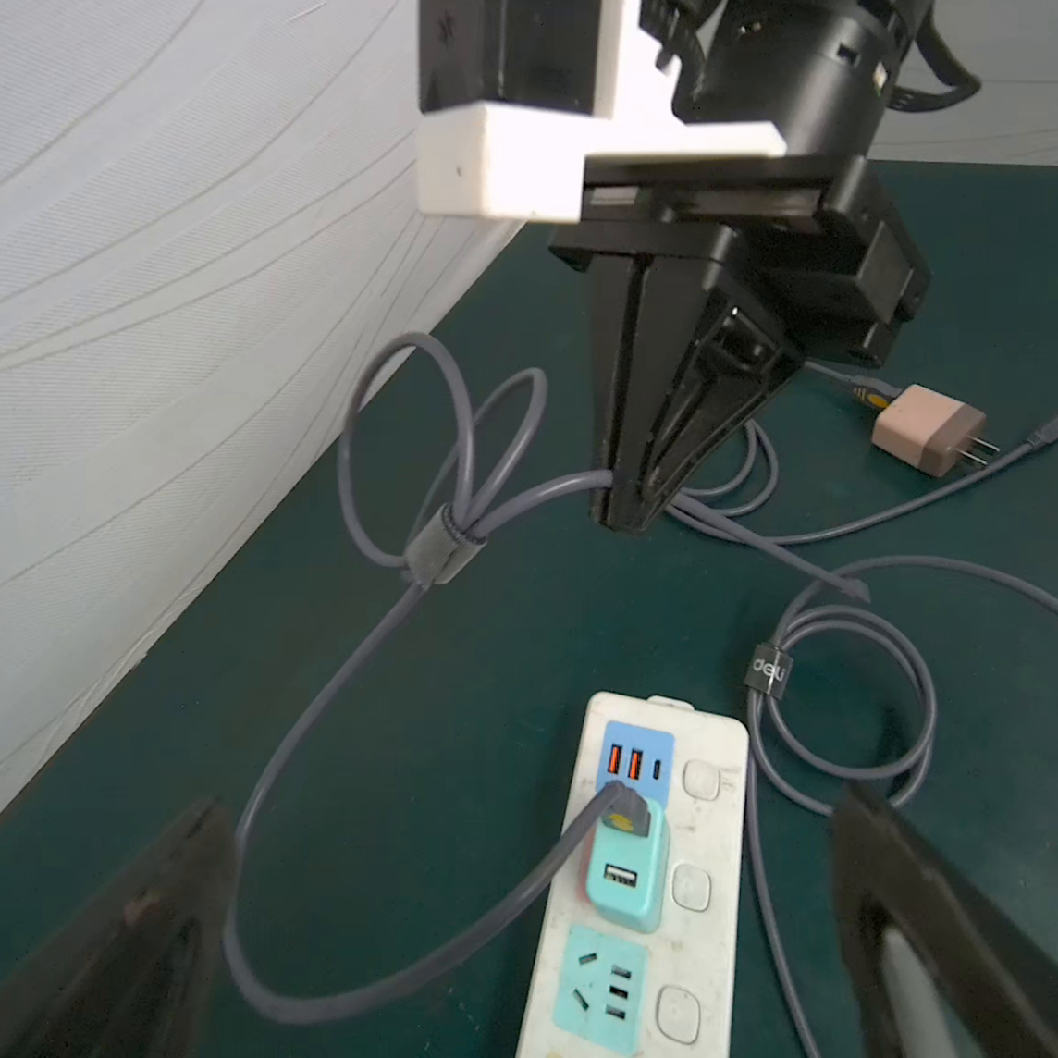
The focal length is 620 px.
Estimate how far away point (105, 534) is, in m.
0.434
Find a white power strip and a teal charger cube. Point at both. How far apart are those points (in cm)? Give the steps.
White power strip: pixel (622, 994), depth ≈ 25.2 cm
Teal charger cube: pixel (629, 859), depth ≈ 25.1 cm
Offset across the image ≈ 5.2 cm
Depth offset = 25.2 − 25.1 = 0.1 cm
Distance = √(offset across the image² + depth offset²) = √(5.2² + 0.1²) = 5.2 cm
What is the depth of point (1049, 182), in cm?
51.7
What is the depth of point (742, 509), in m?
0.401
